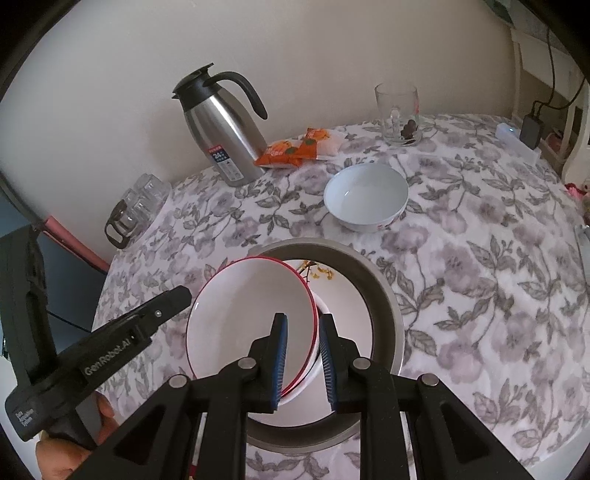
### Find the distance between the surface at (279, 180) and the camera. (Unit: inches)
Approximately 17.1 inches

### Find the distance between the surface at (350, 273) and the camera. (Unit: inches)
Approximately 9.0 inches

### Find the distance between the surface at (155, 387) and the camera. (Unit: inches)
Approximately 12.0 inches

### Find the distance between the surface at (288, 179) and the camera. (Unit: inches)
Approximately 16.8 inches

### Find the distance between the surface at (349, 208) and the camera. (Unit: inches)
Approximately 12.1 inches

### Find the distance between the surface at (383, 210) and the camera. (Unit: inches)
Approximately 11.3 inches

